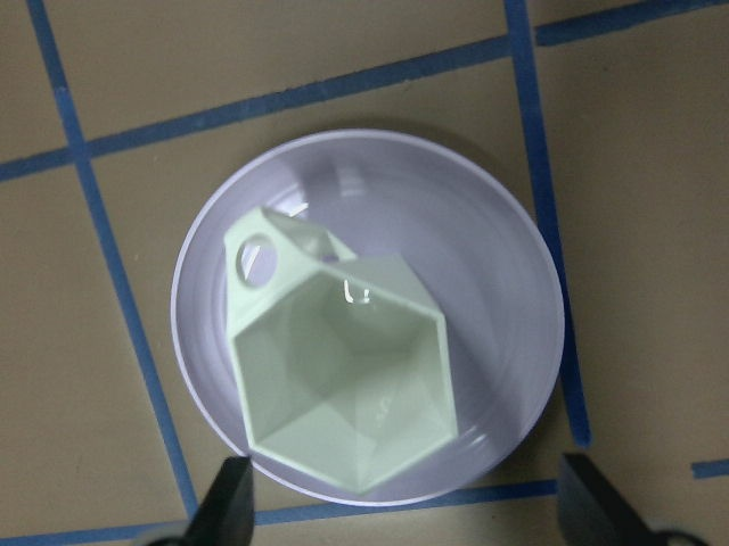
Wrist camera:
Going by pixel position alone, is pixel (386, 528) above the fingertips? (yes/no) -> No.
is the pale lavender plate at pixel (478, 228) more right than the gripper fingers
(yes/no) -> Yes.
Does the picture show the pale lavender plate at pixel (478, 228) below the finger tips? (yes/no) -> No.
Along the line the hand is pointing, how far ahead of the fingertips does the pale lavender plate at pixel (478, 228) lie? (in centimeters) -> 11.0
